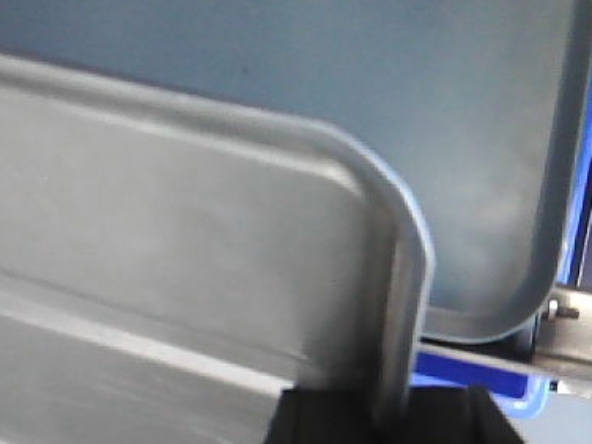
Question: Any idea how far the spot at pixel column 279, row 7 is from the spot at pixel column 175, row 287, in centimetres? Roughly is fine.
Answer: 20

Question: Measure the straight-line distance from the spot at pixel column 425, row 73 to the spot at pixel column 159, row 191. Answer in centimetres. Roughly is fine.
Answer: 18

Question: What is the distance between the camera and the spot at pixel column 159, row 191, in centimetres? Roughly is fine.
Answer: 13

